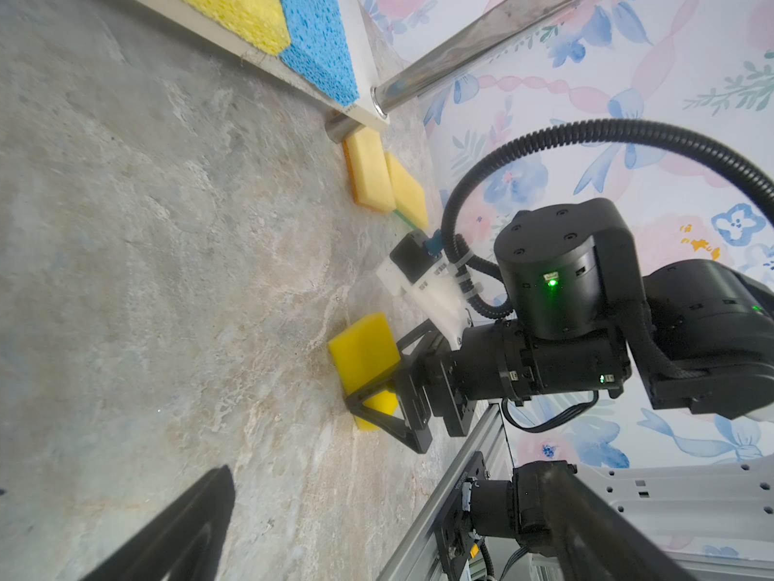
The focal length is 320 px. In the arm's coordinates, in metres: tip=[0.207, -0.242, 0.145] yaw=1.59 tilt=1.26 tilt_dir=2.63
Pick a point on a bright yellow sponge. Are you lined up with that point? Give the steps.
Bright yellow sponge: at (255, 19)
Where the gripper would land if lowered vertically: (149, 490)
Offset right in the picture ≈ -0.054 m, ignoring height (the point only appears right of the landing spot because of the viewpoint)
Offset up in the picture ≈ 0.214 m
Picture right, in the arm's axes = (cos(yaw), sin(yaw)) = (cos(1.59), sin(1.59)) = (-0.019, 1.000)
Picture up, in the arm's axes = (-sin(yaw), cos(yaw)) = (-1.000, -0.019)
Move = offset right × picture right + offset up × picture up = -0.054 × (-0.019, 1.000) + 0.214 × (-1.000, -0.019) = (-0.213, -0.058) m
New position = tip + move = (0.207, -0.242) + (-0.213, -0.058) = (-0.006, -0.300) m
Distance to move = √((-0.213)² + (-0.058)²) = 0.221 m
Lined up (within 0.02 m)? 0.221 ≥ 0.02, so no
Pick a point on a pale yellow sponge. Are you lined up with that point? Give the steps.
Pale yellow sponge: at (368, 170)
Where the gripper would land if lowered vertically: (149, 490)
Offset right in the picture ≈ 0.130 m
Offset up in the picture ≈ 0.313 m
Picture right, in the arm's axes = (cos(yaw), sin(yaw)) = (cos(1.59), sin(1.59)) = (-0.019, 1.000)
Picture up, in the arm's axes = (-sin(yaw), cos(yaw)) = (-1.000, -0.019)
Move = offset right × picture right + offset up × picture up = 0.130 × (-0.019, 1.000) + 0.313 × (-1.000, -0.019) = (-0.315, 0.124) m
New position = tip + move = (0.207, -0.242) + (-0.315, 0.124) = (-0.108, -0.118) m
Distance to move = √((-0.315)² + 0.124²) = 0.339 m
Lined up (within 0.02 m)? 0.339 ≥ 0.02, so no
